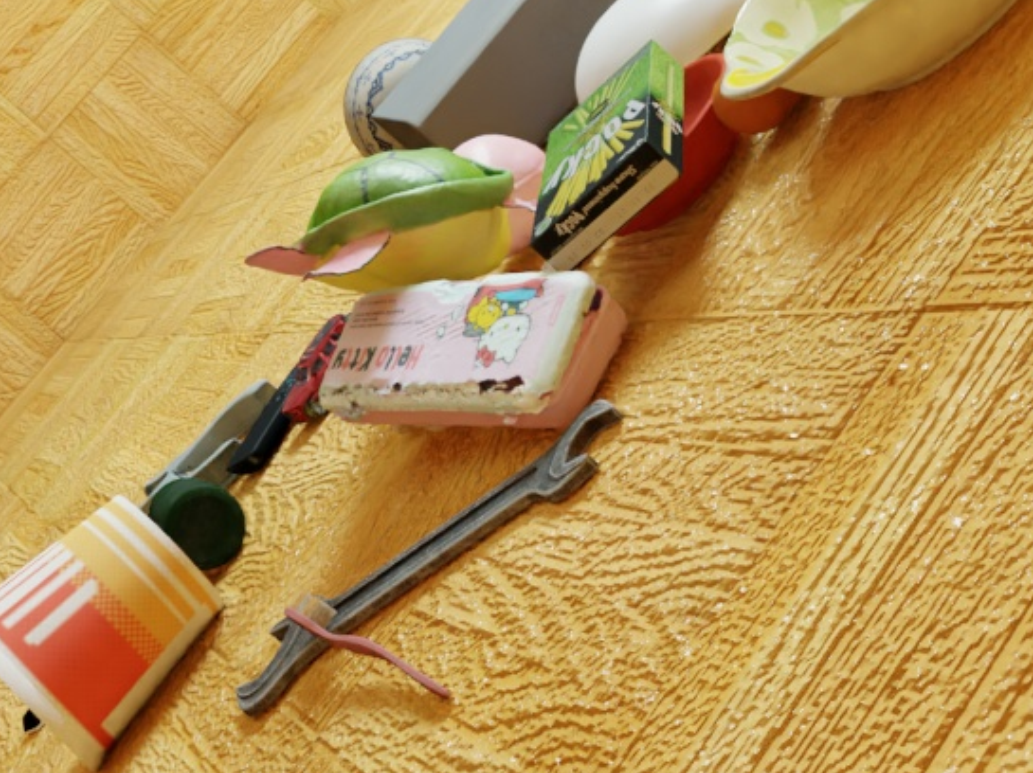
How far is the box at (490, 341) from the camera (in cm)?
89.2
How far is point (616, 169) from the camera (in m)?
0.89
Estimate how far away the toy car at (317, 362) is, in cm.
122.3
